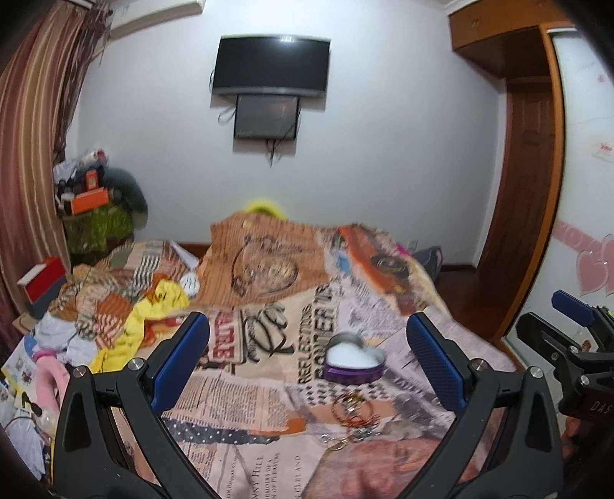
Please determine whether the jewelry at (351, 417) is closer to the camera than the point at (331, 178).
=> Yes.
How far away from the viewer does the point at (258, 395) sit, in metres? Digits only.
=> 0.28
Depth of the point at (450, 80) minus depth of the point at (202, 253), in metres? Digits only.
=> 0.30
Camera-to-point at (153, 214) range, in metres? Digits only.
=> 1.49
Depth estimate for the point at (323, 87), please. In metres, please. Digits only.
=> 1.26
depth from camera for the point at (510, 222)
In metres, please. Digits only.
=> 1.51
